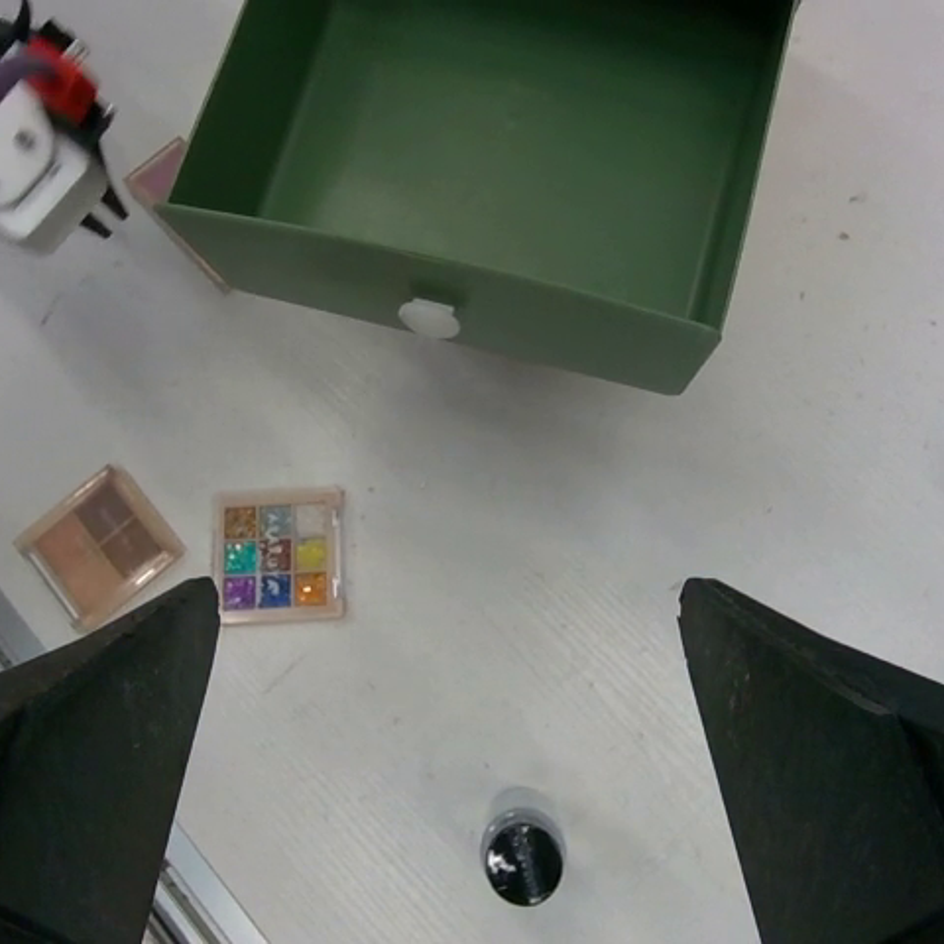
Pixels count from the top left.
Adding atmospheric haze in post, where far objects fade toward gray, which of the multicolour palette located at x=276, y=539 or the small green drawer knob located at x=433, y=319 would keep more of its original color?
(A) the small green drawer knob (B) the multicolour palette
(A)
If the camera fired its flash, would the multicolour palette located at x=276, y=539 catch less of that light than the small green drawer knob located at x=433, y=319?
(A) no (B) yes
(B)
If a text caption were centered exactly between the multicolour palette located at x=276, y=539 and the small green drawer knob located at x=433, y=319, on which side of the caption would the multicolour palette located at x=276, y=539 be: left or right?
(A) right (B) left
(B)
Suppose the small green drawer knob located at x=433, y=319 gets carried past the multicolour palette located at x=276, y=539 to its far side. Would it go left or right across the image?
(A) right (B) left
(B)
